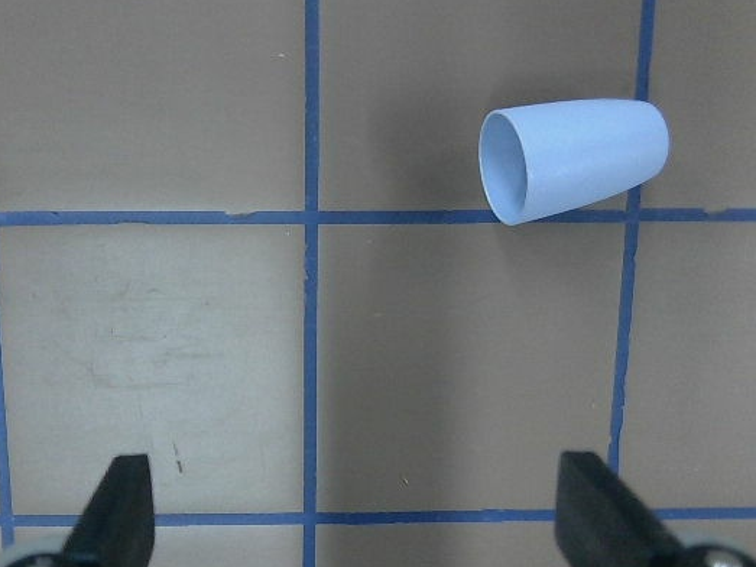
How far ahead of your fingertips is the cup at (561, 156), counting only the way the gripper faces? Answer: Close to 291 millimeters.
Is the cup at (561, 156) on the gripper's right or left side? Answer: Right, no doubt.
